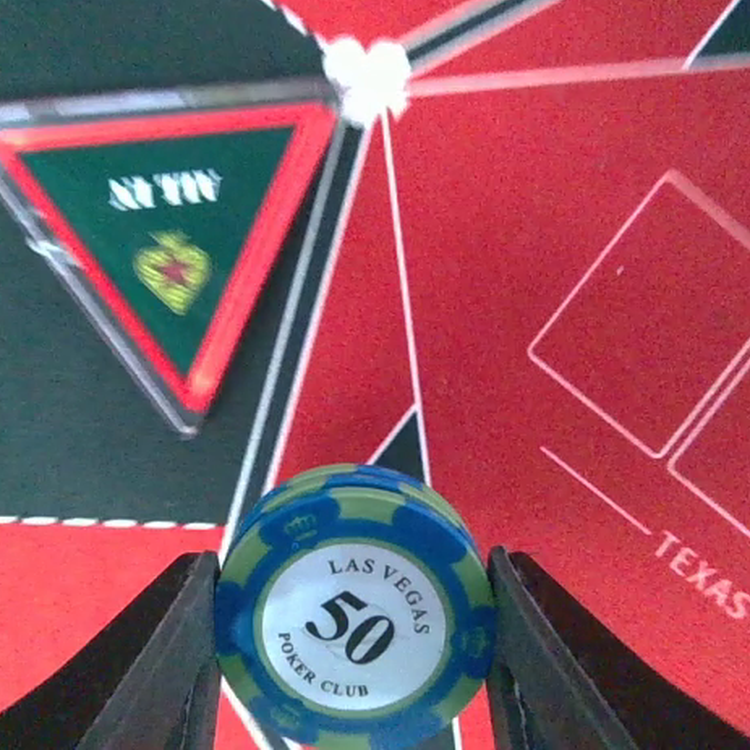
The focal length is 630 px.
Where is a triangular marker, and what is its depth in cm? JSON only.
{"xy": [159, 198], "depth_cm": 11.5}
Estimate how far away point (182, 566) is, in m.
0.085
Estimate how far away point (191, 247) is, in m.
0.117
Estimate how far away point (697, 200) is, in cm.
12.4
